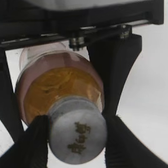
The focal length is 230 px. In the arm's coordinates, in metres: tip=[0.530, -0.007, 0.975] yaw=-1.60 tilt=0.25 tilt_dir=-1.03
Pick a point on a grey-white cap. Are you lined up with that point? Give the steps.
Grey-white cap: at (77, 135)
Where the gripper would land: (77, 134)
Error right in the image: about -0.003 m
Error up in the image: about 0.008 m
Image right, in the arm's axes = (cos(yaw), sin(yaw)) = (cos(-1.60), sin(-1.60)) = (-0.029, -1.000)
Image up, in the arm's axes = (-sin(yaw), cos(yaw)) = (1.000, -0.029)
Move = error right * image right + error up * image up = -0.003 * (-0.029, -1.000) + 0.008 * (1.000, -0.029) = (0.008, 0.003) m
New position = tip + move = (0.530, -0.007) + (0.008, 0.003) = (0.538, -0.004) m
Distance to move = sqrt(0.008^2 + 0.003^2) = 0.009 m
Lined up (within 0.02 m)? 0.009 < 0.02, so yes
